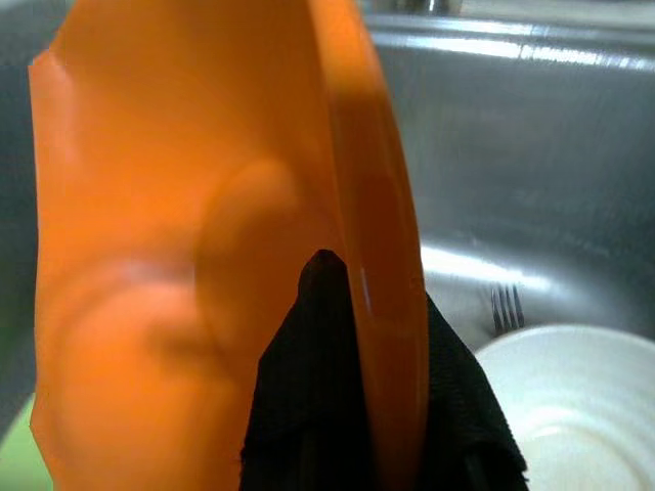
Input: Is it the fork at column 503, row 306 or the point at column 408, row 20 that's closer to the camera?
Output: the point at column 408, row 20
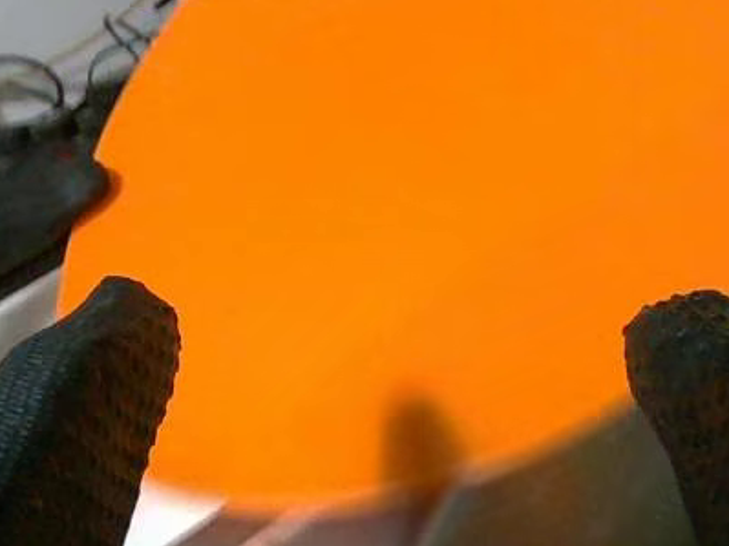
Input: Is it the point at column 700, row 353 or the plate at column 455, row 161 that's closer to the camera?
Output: the point at column 700, row 353
